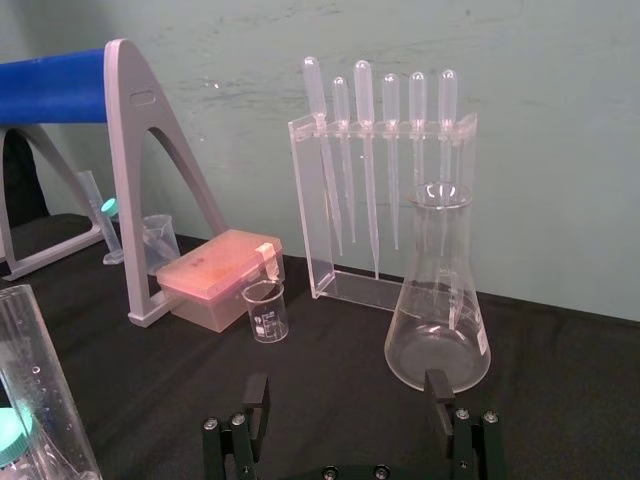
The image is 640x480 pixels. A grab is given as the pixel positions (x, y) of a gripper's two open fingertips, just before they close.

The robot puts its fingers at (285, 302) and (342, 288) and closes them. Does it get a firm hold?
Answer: No

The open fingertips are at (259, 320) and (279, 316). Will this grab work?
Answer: No

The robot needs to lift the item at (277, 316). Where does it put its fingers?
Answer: [[238, 323], [299, 308]]

